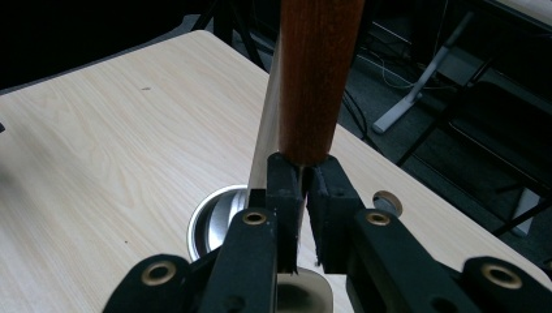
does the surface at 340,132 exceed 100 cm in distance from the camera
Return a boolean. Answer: false
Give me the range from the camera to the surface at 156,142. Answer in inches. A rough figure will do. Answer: 17 in
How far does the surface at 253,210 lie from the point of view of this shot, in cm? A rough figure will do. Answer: 7 cm
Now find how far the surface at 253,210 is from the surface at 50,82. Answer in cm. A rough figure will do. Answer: 57 cm
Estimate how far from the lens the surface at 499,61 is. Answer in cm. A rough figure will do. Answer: 84 cm
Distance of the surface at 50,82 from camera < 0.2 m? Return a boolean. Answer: false
